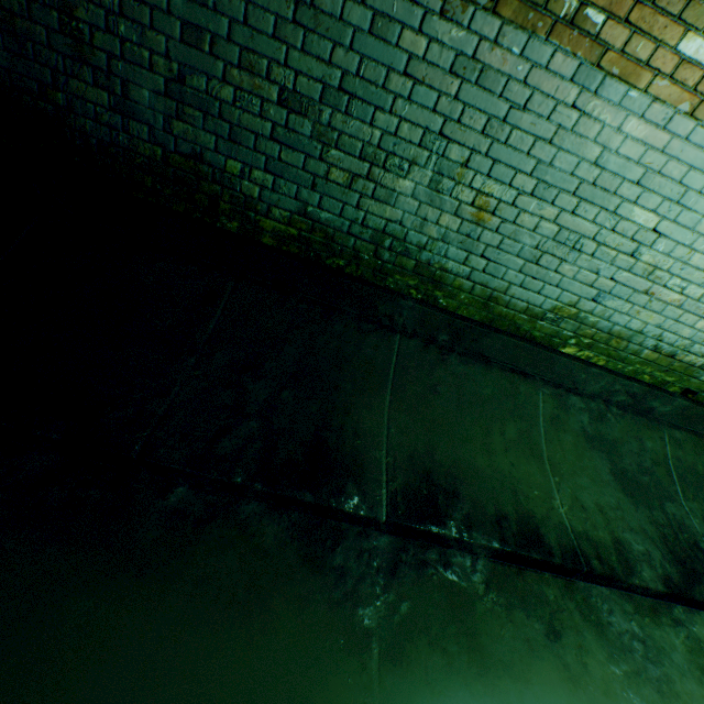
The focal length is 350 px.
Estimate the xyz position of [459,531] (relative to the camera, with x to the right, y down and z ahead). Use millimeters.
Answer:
(586, 982, 1922)

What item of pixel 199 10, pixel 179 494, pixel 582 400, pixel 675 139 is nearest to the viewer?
pixel 179 494

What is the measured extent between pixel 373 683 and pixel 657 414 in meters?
3.22

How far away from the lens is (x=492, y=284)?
8.55ft

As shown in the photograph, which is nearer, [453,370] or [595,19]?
[595,19]

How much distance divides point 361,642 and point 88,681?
968 mm

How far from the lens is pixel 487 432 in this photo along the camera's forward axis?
2.52m

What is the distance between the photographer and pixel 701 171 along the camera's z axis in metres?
2.11

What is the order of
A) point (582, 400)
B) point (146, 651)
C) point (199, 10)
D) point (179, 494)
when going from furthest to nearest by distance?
point (582, 400) > point (199, 10) > point (179, 494) > point (146, 651)

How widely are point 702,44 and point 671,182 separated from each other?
0.66 meters

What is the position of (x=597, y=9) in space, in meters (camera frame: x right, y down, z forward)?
(1.21, -1.68, 1.73)

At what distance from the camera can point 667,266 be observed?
246 centimetres

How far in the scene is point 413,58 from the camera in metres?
1.88

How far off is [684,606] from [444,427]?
1.83 m

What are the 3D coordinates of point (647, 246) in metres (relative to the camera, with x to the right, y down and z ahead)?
(2.00, -0.71, 2.39)

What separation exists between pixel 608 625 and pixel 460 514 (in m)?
0.99

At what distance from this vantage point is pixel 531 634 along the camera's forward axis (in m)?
1.76

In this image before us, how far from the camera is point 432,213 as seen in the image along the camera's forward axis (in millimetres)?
2340

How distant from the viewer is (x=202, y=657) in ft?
4.19

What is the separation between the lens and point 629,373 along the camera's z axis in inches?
118

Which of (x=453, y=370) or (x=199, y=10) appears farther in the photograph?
(x=453, y=370)

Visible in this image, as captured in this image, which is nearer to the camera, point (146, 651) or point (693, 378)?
point (146, 651)

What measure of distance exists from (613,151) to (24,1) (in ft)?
10.9
